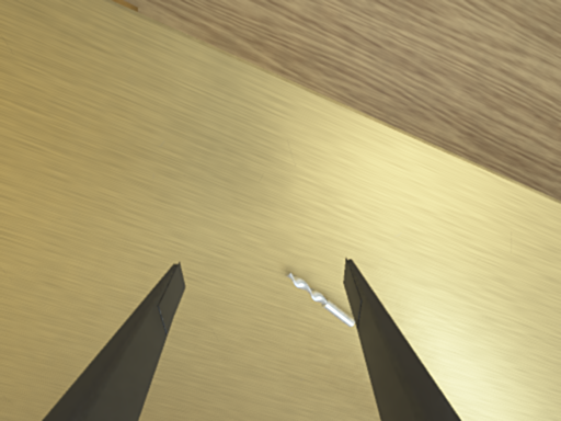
the spot at pixel [163, 406] further from lens than the spot at pixel [481, 232]
Answer: yes
Is the camera closer to the spot at pixel [96, 37] than to the spot at pixel [128, 222]?
Answer: yes
Can you estimate how far the spot at pixel [286, 185] is from the spot at pixel [163, 406] in meters? Reply in plain English.
Answer: Between the spot at pixel [163, 406] and the spot at pixel [286, 185], the distance is 0.32 m.
What is the distance between the camera and the spot at pixel [361, 202] in meters? Reply in plain English.
Answer: The camera sees the spot at pixel [361, 202] at a depth of 0.23 m.
